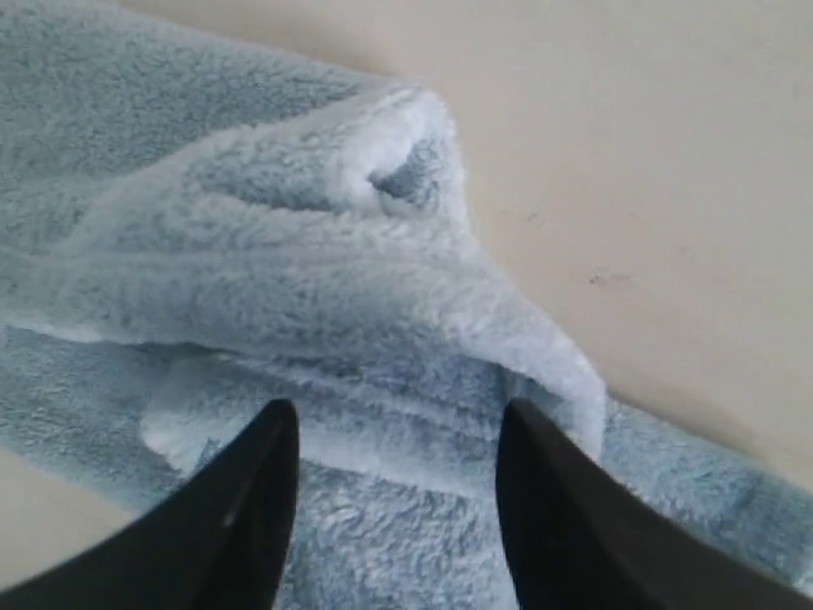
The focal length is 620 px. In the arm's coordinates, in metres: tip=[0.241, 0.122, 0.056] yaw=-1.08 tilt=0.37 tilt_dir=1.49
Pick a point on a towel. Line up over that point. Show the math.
Towel: pixel (235, 231)
Where the gripper would land: (445, 387)
Offset right in the image ≈ -0.041 m
Offset up in the image ≈ 0.038 m
Image right, in the arm's axes = (cos(yaw), sin(yaw)) = (cos(-1.08), sin(-1.08)) = (0.471, -0.882)
Image up, in the arm's axes = (-sin(yaw), cos(yaw)) = (0.882, 0.471)
Move = offset right × image right + offset up × image up = -0.041 × (0.471, -0.882) + 0.038 × (0.882, 0.471) = (0.014, 0.054) m
Target = tip + move = (0.241, 0.122) + (0.014, 0.054) = (0.255, 0.176) m
Distance to move = √(0.014² + 0.054²) = 0.056 m
Lined up before moving (within 0.02 m)? 0.056 ≥ 0.02, so no
